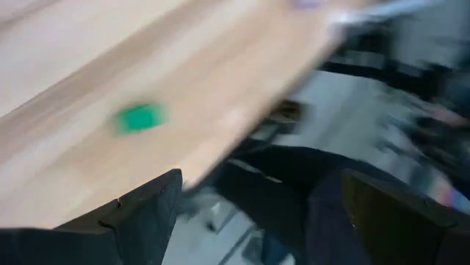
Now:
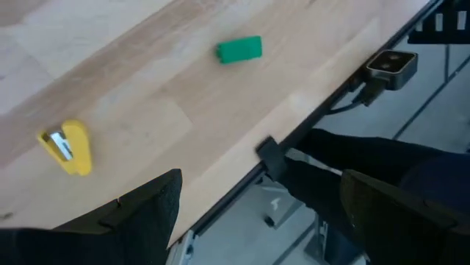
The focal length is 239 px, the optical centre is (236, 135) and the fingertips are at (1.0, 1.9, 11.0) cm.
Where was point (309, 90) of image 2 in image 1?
[218, 139]
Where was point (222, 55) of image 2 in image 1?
[123, 124]
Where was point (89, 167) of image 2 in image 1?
out of view
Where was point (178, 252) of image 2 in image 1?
out of view
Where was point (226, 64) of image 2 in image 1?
[127, 131]
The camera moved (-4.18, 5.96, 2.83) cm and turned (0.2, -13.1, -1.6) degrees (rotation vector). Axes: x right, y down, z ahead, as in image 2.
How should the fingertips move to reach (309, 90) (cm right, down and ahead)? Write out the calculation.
In image 1: (218, 139)
Lens distortion: small
Without the rotation = (218, 139) rotated by (-0.2, 13.1, 1.6) degrees = (273, 140)
Disparity in y = 140 - 90 = 50 px
Pixels from centre = 140 - 135 = 5 px
Depth = (focal length × move down - pixels from centre × move ahead) / disparity = (239 × 5.96 - 5 × 2.83) / 50 = (1424.44 - 14.15) / 50 = 1410.29 / 50 = 28.2 cm
Right of the camera = (x - centre x) × depth / focal length = (309 - 236) × 28.2 / 239 = 8.6 cm
Down from the camera = (y - centre y) × depth / focal length = (90 - 135) × 28.2 / 239 = -5.3 cm
Offset = (right, down, depth) - fingertips = (8.6, -5.3, 28.2) - (1.0, 1.9, 11.0) = (7.6, -7.2, 17.2) cm
Between the fingers? no
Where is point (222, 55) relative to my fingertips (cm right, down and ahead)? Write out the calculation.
In image 1: (123, 124)
Lens distortion: small
Without the rotation = (123, 124) rotated by (-0.2, 13.1, 1.6) degrees = (185, 123)
Disparity in y = 123 - 55 = 68 px
Pixels from centre = 123 - 135 = -12 px
Depth = (focal length × move down - pixels from centre × move ahead) / disparity = (239 × 5.96 - (-12) × 2.83) / 68 = (1424.44 - (-33.96)) / 68 = 1458.4 / 68 = 21.4 cm
Right of the camera = (x - centre x) × depth / focal length = (222 - 236) × 21.4 / 239 = -1.3 cm
Down from the camera = (y - centre y) × depth / focal length = (55 - 135) × 21.4 / 239 = -7.2 cm
Offset = (right, down, depth) - fingertips = (-1.3, -7.2, 21.4) - (1.0, 1.9, 11.0) = (-2.3, -9.1, 10.4) cm
Between the fingers? no
